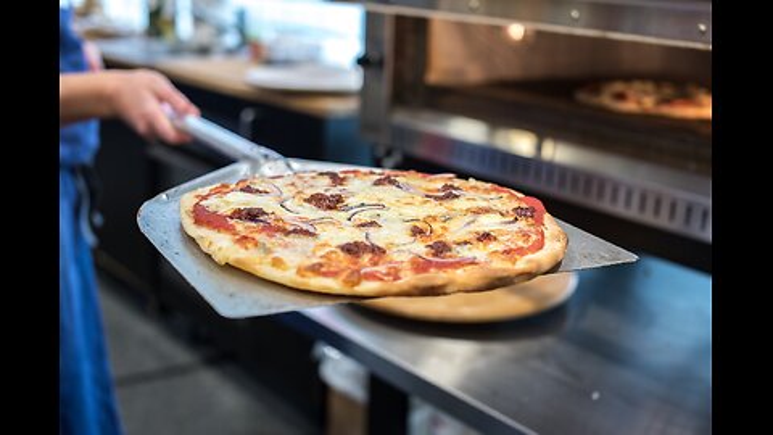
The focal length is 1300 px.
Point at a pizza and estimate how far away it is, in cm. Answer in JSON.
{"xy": [374, 231], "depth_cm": 114.6}
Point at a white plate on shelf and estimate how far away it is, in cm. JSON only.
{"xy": [305, 78], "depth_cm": 278.9}
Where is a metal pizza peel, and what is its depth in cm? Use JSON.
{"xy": [248, 285], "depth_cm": 104.8}
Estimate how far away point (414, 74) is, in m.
1.951
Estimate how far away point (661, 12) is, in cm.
146.0
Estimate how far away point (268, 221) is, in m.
1.160
